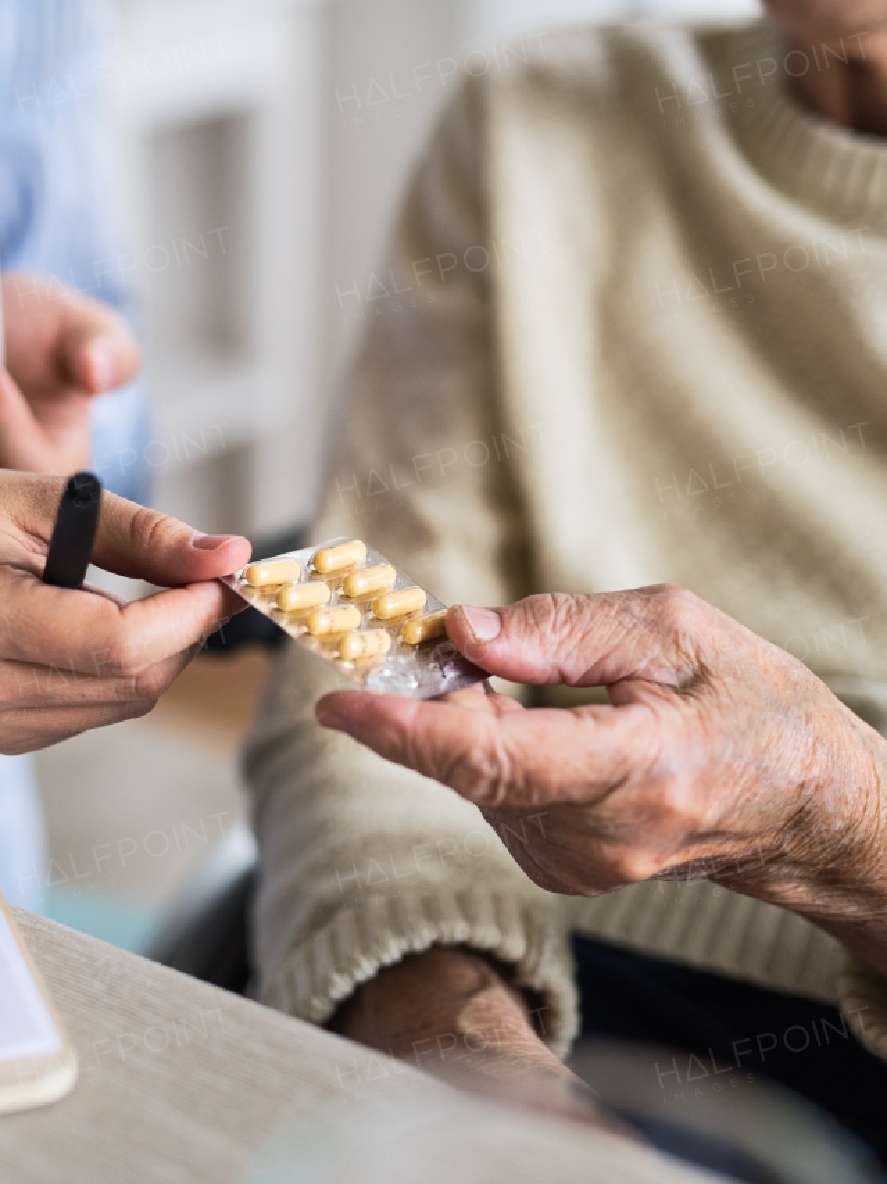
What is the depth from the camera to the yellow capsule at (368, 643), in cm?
50.1
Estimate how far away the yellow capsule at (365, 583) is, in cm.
54.2
